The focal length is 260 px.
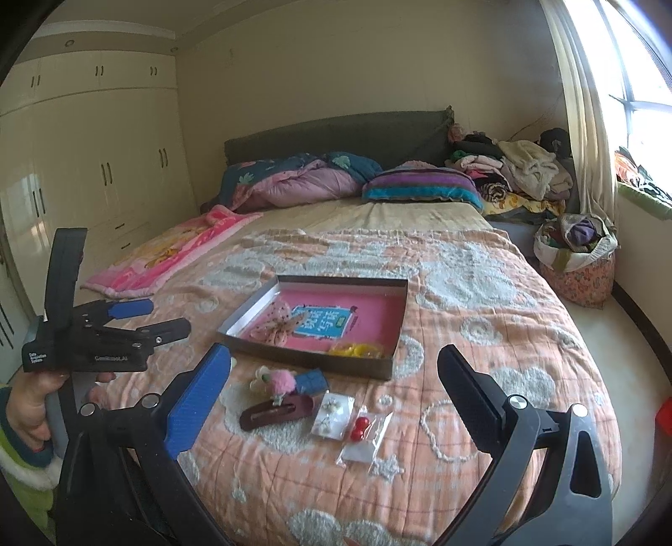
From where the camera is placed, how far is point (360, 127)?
6.329 feet

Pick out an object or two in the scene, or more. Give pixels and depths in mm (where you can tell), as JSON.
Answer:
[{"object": "tray", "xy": [399, 319]}, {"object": "fabric basket", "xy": [580, 261]}, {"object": "pink blanket", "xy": [168, 256]}, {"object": "brown clip", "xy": [275, 414], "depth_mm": 288}, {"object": "earring packet", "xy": [332, 416], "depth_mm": 285}]

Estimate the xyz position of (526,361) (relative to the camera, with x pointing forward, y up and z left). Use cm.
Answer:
(29.5, -13.2, -29.2)

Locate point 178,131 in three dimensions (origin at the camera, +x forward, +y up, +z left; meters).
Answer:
(2.331, 1.737, 1.882)

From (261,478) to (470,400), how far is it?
271mm

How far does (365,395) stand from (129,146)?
2946 millimetres

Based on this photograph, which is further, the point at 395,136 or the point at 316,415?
the point at 395,136

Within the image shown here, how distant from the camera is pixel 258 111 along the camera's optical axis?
2.170m

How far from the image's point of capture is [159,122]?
80.26 inches

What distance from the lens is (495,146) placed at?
147.9 cm

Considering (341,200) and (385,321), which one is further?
(341,200)

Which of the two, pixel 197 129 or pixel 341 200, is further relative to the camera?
pixel 197 129

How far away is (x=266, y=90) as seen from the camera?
204.6 cm

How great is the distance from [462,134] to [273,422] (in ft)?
7.125

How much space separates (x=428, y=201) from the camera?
1.241 m

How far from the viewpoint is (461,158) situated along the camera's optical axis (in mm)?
1511

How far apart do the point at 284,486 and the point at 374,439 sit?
0.118m

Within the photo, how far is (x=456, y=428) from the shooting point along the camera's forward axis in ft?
0.799
